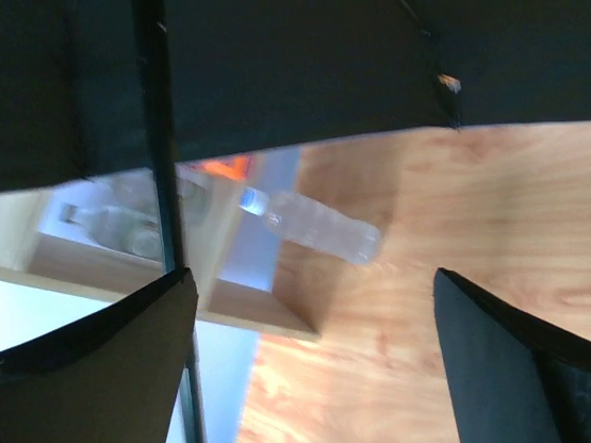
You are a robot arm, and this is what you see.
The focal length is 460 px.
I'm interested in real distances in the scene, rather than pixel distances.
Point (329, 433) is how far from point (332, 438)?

0.9 cm

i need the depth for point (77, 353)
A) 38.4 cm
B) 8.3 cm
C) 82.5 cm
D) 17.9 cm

B

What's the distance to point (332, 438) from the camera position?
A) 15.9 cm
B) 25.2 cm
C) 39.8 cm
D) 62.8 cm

D

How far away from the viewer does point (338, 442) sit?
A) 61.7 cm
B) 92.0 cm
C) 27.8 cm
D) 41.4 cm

A

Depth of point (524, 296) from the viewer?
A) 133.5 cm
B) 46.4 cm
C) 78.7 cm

B

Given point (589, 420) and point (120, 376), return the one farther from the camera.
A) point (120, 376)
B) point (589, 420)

A

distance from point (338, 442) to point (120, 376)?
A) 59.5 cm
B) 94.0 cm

A

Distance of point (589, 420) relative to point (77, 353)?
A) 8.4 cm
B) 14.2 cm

A

